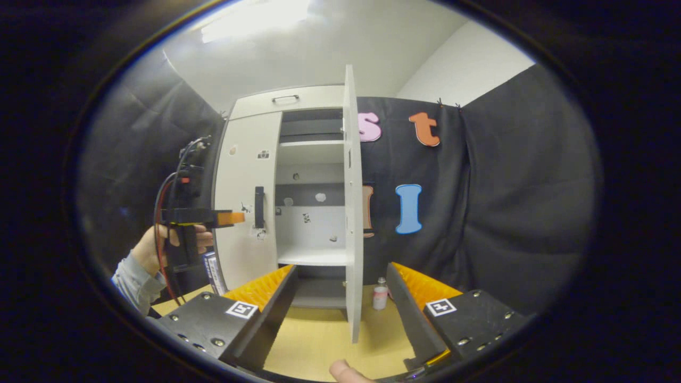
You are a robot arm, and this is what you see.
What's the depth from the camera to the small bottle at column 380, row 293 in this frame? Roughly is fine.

680 millimetres or so.

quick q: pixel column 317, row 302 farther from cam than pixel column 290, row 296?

Yes

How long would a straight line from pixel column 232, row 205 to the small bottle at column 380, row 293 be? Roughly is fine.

Looks like 782 millimetres.

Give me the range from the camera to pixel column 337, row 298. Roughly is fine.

About 636 millimetres from the camera.

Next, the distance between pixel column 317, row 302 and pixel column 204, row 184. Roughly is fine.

Straight line: 1062 millimetres.

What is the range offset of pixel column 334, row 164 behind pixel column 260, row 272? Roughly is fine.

It's 360 millimetres farther away.

